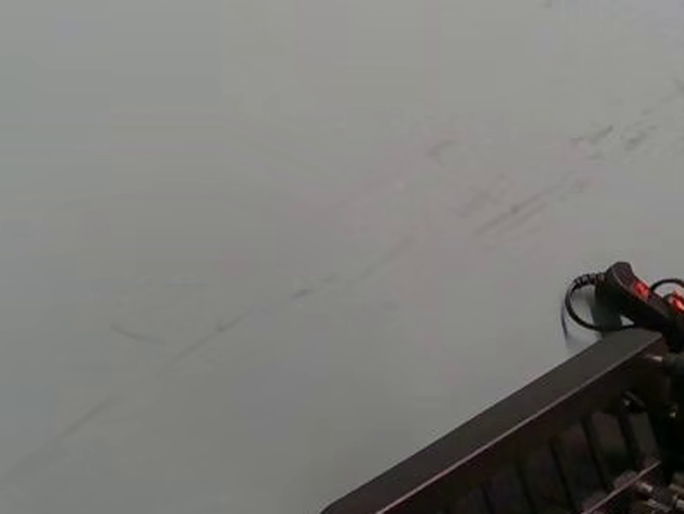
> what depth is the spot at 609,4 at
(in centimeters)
47.1 centimeters
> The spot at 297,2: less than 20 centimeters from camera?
No
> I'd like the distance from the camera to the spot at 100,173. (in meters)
0.366 meters
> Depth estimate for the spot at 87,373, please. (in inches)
15.0 inches
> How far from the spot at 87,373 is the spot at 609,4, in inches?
16.2 inches
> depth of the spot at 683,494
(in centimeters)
38.9 centimeters
